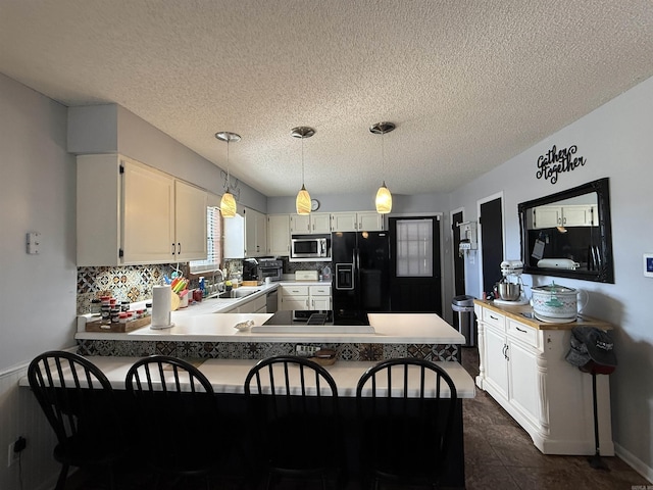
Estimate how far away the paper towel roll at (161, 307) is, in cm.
213.9
